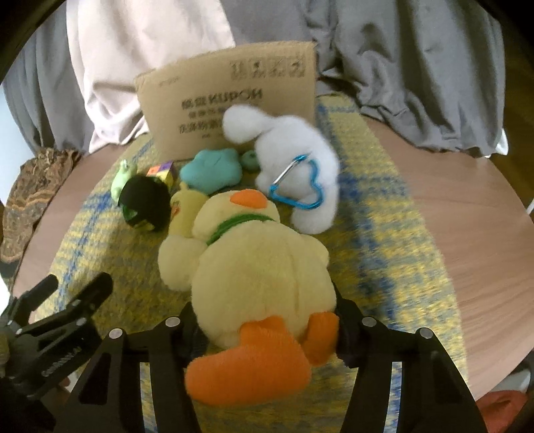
The true width of the blue clip at pixel column 297, row 160 is 3.6 cm.
Depth comparison of the blue clip at pixel column 297, row 160 and the cardboard box at pixel column 184, row 98: the farther is the cardboard box.
The camera sees the white plush at pixel column 284, row 137 at a depth of 14.6 cm.
